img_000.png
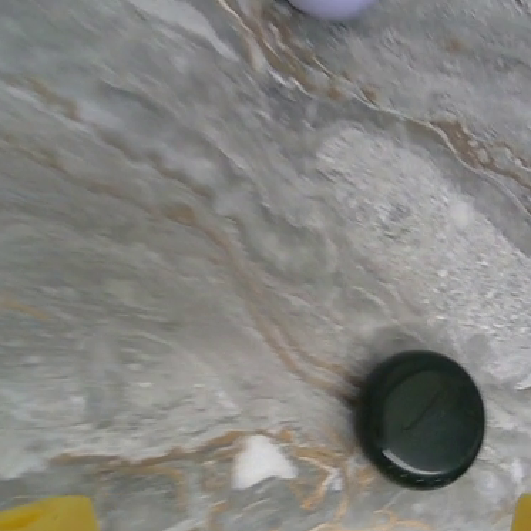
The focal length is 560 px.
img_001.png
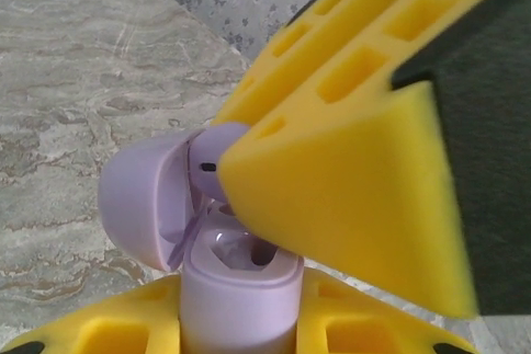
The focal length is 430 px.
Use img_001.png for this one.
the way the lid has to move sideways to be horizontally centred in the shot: right.
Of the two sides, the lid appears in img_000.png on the right.
